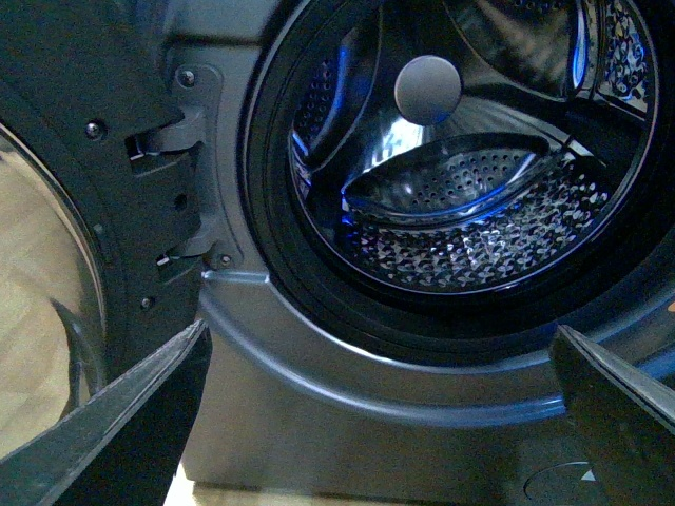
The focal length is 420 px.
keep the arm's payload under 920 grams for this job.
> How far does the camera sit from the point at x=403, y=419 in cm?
About 45.7 cm.
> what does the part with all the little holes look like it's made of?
shiny metal
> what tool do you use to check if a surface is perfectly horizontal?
a spirit level
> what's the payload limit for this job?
920 grams
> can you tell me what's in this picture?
it's a view into the empty drum of a front-loading washing machine with its door open on the left, and gripper jaws poking in from both sides.
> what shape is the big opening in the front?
it's round.
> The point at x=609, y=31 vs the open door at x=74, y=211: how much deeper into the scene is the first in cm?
About 32.3 cm.
